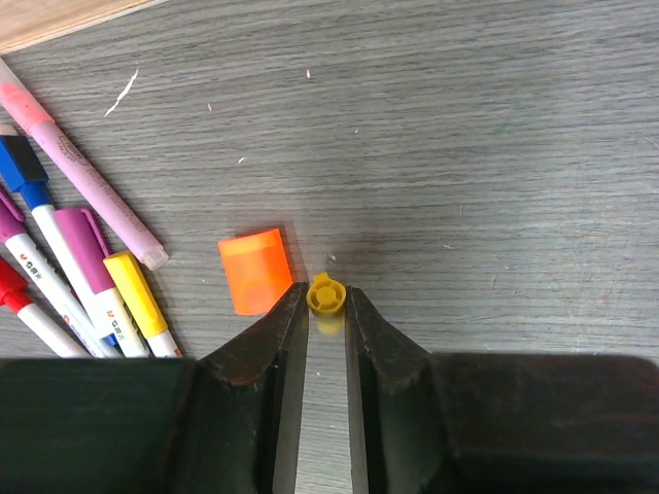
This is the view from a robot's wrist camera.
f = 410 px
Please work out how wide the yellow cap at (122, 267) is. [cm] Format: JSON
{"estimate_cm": 1.2}
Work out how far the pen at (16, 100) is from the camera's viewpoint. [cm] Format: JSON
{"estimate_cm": 17.3}
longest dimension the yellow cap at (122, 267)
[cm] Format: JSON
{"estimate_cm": 4.0}
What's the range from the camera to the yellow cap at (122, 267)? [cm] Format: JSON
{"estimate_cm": 17.8}
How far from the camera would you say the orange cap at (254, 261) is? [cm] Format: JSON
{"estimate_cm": 15.7}
